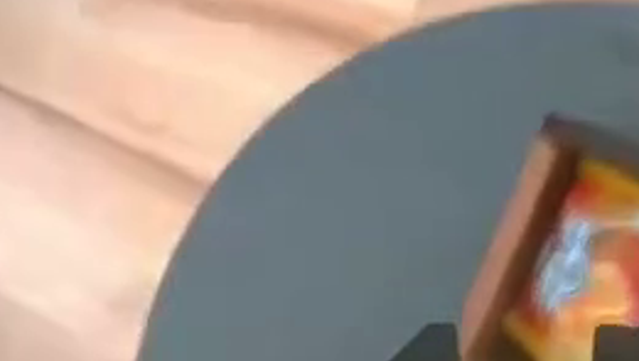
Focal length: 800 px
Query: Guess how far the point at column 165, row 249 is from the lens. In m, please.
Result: Roughly 0.372 metres.
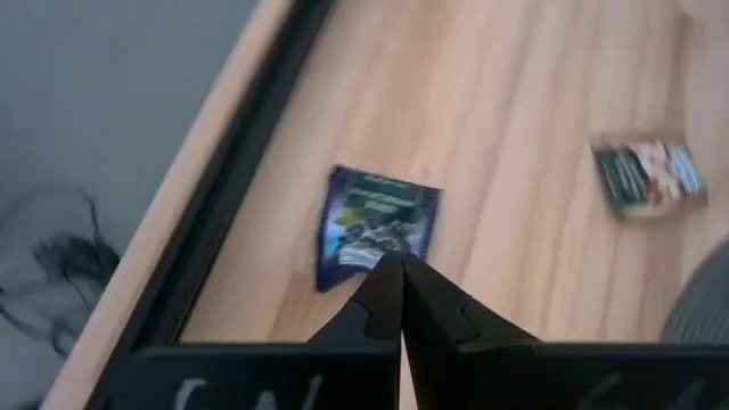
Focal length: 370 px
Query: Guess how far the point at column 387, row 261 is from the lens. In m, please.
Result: Roughly 0.098 metres.
